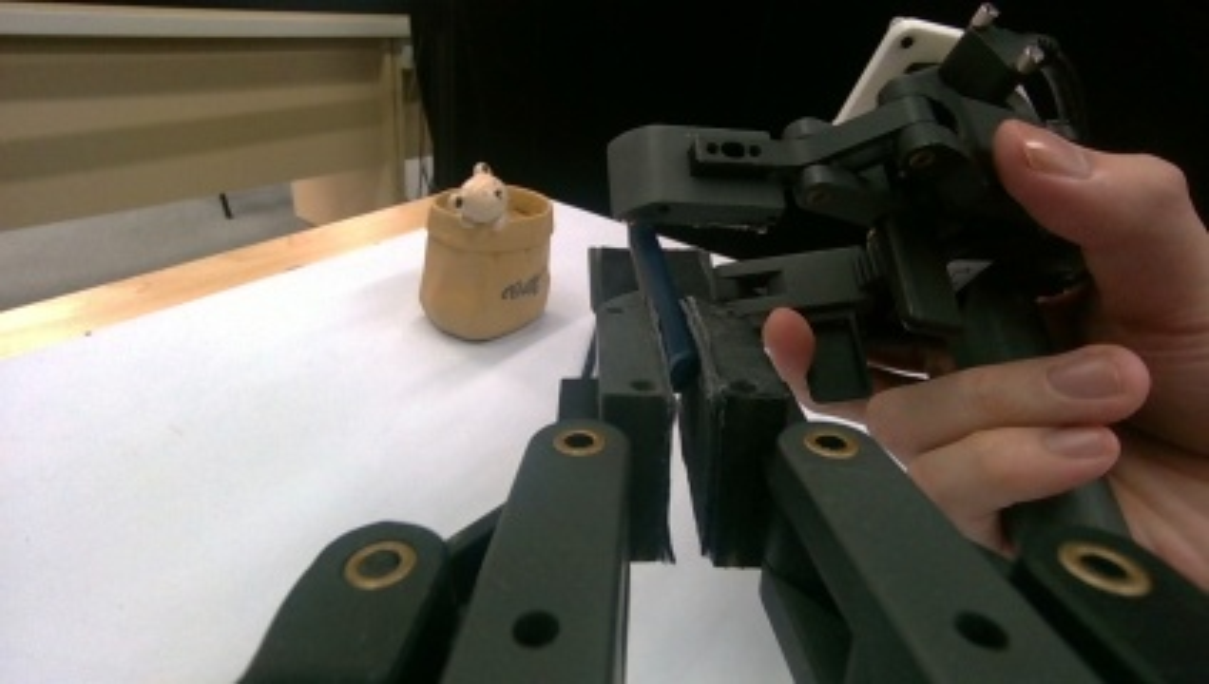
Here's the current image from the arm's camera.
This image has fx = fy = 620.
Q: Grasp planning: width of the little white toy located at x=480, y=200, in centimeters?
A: 3.0 centimeters
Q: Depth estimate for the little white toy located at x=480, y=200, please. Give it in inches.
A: 13.2 inches
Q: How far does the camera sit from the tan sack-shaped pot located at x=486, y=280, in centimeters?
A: 36.4 centimeters
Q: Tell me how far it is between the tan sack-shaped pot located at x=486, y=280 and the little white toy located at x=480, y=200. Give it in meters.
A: 0.050 meters
